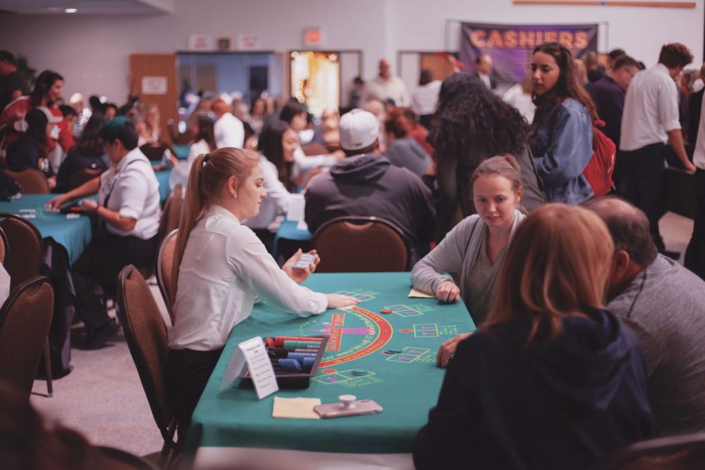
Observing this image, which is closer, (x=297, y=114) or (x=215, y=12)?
(x=297, y=114)

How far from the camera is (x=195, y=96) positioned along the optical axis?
13.3 metres

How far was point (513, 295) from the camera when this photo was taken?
4.80ft

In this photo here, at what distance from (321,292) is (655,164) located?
4.20 m

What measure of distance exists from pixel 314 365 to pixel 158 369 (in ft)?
2.09

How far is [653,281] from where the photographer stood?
6.14 feet

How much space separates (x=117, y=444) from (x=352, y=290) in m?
1.27

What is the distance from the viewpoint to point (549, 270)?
143cm

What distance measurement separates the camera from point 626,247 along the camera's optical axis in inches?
74.0

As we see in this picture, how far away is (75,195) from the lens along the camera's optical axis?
494 centimetres

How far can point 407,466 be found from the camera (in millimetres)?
1604

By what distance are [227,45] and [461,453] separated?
488 inches

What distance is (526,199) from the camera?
12.5 feet

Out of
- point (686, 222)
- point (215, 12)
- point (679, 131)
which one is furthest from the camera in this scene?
point (215, 12)

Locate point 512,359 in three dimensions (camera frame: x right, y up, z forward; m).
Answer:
(0.30, -0.23, 1.42)

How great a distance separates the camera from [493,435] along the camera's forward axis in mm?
1431

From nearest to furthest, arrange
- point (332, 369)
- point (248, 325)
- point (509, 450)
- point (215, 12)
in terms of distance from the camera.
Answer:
point (509, 450), point (332, 369), point (248, 325), point (215, 12)

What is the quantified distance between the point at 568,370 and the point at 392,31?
41.4 feet

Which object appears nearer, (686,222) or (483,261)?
(483,261)

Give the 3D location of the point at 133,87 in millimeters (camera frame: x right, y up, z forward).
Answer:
(-3790, 2559, 13219)

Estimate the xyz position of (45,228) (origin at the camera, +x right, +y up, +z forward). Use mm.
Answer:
(-1661, 34, 4141)

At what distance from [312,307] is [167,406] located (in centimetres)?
54
